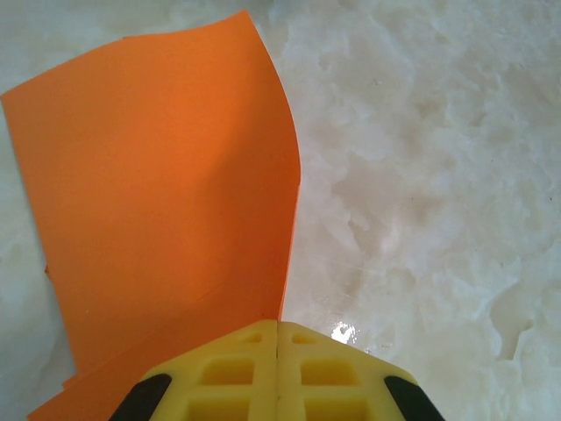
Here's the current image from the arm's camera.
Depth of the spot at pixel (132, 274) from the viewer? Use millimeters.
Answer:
118 mm
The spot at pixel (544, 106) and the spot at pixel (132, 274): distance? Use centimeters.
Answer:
31.6 cm
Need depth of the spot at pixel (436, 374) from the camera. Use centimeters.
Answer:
15.8 cm
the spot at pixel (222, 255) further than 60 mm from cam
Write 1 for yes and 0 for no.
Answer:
1
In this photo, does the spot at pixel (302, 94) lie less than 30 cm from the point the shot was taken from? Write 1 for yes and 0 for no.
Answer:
1
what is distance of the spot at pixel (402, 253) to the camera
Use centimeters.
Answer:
17.1 cm
